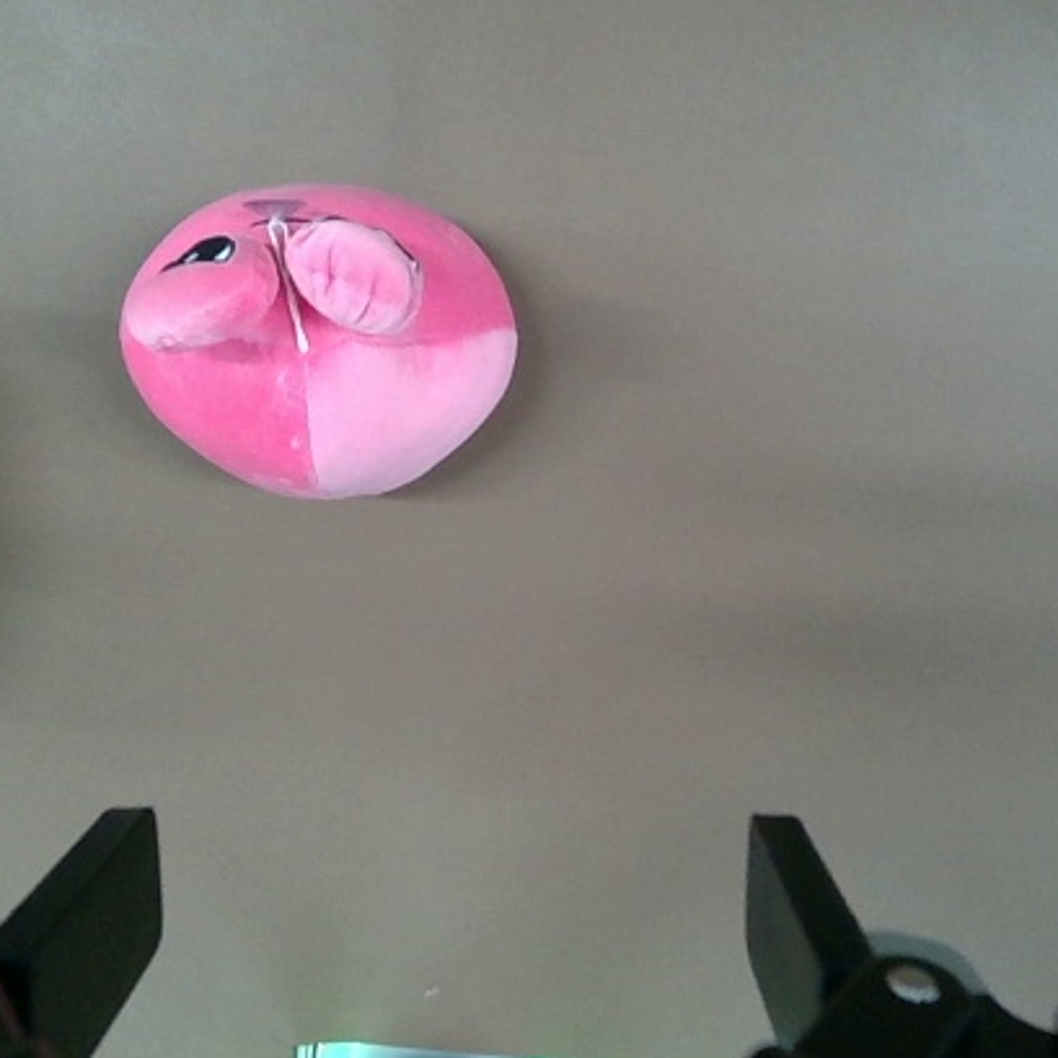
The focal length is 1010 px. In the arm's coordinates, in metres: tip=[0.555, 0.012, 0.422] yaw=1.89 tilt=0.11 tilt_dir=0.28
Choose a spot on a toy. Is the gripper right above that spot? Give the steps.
Toy: at (322, 342)
Spot straight below the gripper: (508, 417)
Offset right in the image: about -0.075 m
Offset up in the image: about 0.056 m
Image right, in the arm's axes = (cos(yaw), sin(yaw)) = (cos(1.89), sin(1.89)) = (-0.314, 0.949)
Image up, in the arm's axes = (-sin(yaw), cos(yaw)) = (-0.949, -0.314)
Move = offset right * image right + offset up * image up = -0.075 * (-0.314, 0.949) + 0.056 * (-0.949, -0.314) = (-0.030, -0.089) m
New position = tip + move = (0.555, 0.012) + (-0.030, -0.089) = (0.525, -0.077) m
Distance to move = sqrt((-0.030)^2 + (-0.089)^2) = 0.094 m
Lined up (within 0.02 m)? 0.094 >= 0.02, so no
